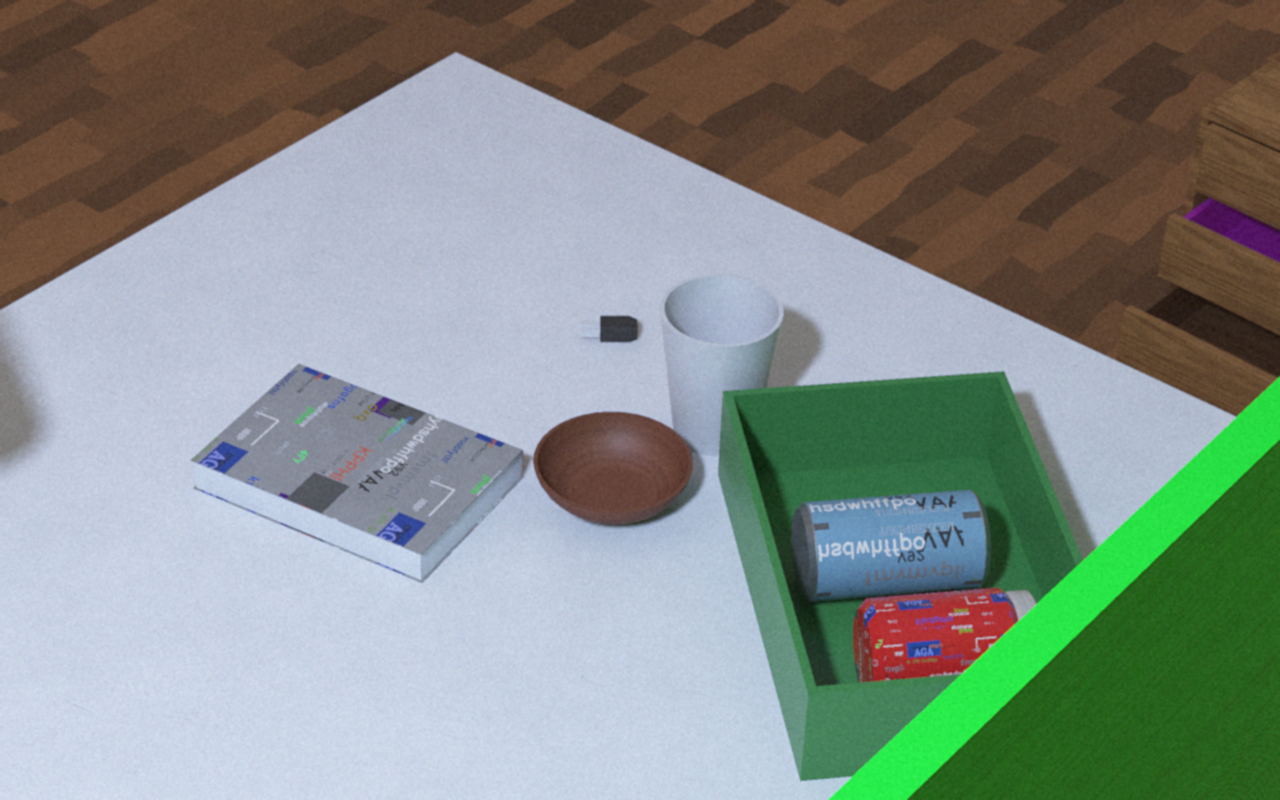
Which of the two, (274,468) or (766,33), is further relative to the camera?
(766,33)

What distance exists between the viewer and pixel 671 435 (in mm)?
1900

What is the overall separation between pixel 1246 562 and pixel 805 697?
0.568m

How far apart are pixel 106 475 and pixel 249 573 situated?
0.489 feet

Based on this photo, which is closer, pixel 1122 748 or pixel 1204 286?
pixel 1122 748

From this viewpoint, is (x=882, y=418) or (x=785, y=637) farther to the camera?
(x=882, y=418)

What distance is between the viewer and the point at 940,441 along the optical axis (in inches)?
75.52

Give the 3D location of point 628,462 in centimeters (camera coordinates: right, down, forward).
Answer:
(-0.8, 4.4, 191.3)

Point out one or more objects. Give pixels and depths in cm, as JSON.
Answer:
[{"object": "can", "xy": [890, 545], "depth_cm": 177.1}, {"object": "plug", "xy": [611, 329], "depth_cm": 202.5}]

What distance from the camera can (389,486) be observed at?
72.99 inches

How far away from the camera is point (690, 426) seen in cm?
191.7

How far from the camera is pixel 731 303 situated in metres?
1.929

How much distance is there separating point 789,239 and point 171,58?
2.097 m

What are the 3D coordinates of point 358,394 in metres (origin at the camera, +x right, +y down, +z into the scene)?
(-0.201, -0.004, 1.933)

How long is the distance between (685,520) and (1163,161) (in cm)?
218.4

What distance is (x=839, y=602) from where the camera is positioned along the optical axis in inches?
71.18

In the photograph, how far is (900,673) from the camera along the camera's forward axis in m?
1.688

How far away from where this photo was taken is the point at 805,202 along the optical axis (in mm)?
3783
